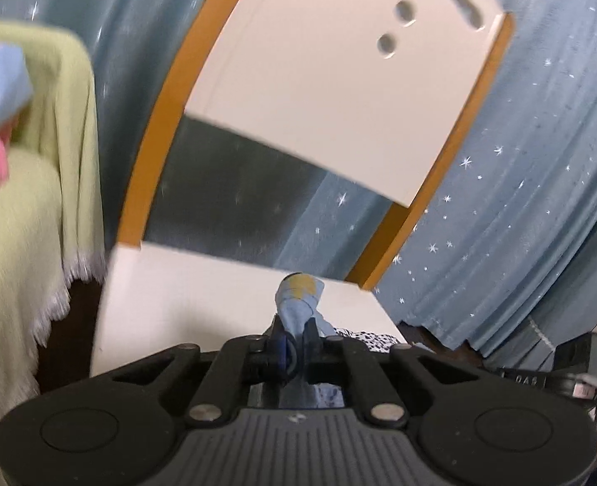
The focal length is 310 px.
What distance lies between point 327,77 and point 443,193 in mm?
686

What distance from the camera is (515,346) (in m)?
1.323

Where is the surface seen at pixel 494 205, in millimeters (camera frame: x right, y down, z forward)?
(687, -136, 933)

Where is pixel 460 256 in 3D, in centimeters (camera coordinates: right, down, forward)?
(60.9, 4.6, 105.8)

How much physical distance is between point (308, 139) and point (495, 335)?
166.1 cm

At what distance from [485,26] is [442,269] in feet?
2.843

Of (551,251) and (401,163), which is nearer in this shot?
(401,163)

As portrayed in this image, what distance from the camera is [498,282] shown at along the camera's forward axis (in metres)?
1.185

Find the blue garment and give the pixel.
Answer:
[299,305]

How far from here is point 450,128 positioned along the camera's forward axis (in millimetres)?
394

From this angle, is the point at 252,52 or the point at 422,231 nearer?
the point at 252,52

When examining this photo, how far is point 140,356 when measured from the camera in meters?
0.208

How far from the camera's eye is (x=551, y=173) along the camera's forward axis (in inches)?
34.92

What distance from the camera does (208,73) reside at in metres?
0.251

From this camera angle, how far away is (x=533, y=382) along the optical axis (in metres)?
0.190

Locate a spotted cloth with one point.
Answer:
(366, 338)

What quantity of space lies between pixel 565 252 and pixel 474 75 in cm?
139.6

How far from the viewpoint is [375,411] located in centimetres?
6.0

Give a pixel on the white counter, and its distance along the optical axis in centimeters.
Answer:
(186, 298), 28.7 centimeters

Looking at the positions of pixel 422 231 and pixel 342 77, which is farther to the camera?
pixel 422 231
